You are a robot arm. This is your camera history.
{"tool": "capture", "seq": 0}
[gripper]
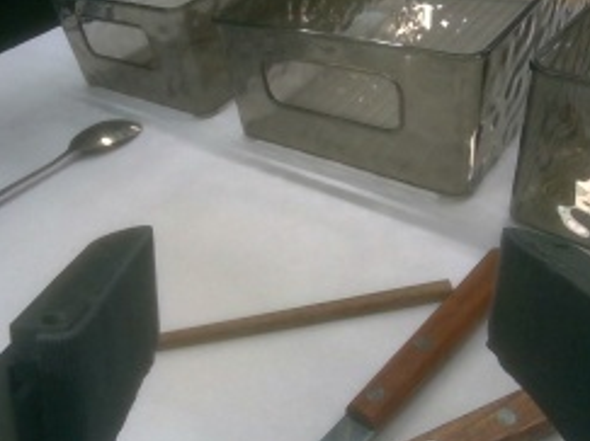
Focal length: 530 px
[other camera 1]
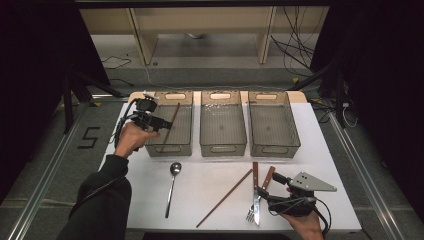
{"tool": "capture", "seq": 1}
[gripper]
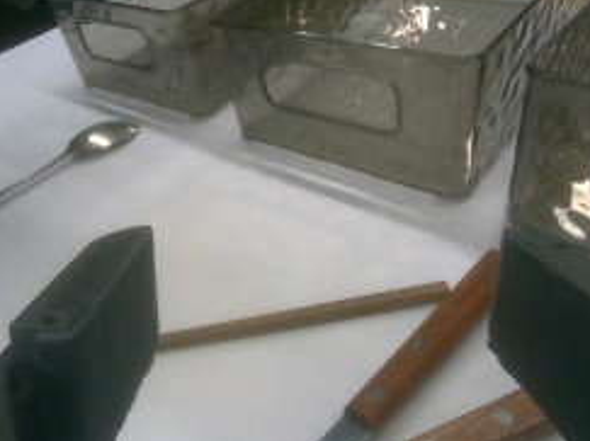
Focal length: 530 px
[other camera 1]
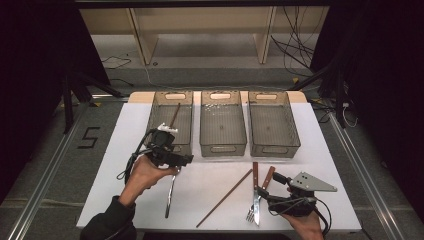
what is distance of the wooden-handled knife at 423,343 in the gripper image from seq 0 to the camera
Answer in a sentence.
The wooden-handled knife at 423,343 in the gripper image from seq 0 sits about 0.19 m away.
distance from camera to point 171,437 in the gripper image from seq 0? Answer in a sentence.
It's 0.19 m away.
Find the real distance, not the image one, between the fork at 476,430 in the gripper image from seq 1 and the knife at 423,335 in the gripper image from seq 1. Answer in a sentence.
It comes to 0.04 m.
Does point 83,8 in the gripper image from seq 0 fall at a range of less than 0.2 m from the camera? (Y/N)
N
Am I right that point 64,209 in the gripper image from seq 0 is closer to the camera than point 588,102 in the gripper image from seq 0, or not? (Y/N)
N
